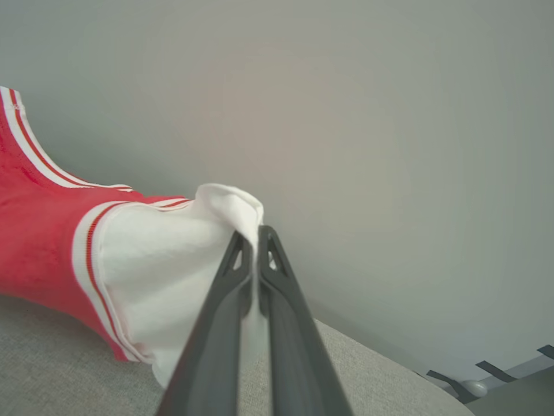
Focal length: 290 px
The picture puts the spot at <284, 27> at a depth of 327 millimetres.
Straight-line distance, the spot at <258, 107> to the spot at <367, 184>: 183 millimetres.
Comparing the spot at <312, 15> with the spot at <258, 107>, the nearer to the camera is the spot at <312, 15>.
The spot at <172, 167> and the spot at <61, 125> are 267 millimetres apart.
In this image, the depth of the spot at <61, 125> is roughly 519 millimetres.
The straight-line distance between the spot at <269, 157> and the spot at <284, 27> is 167 millimetres.
The spot at <172, 167> sits 492 millimetres from the camera.
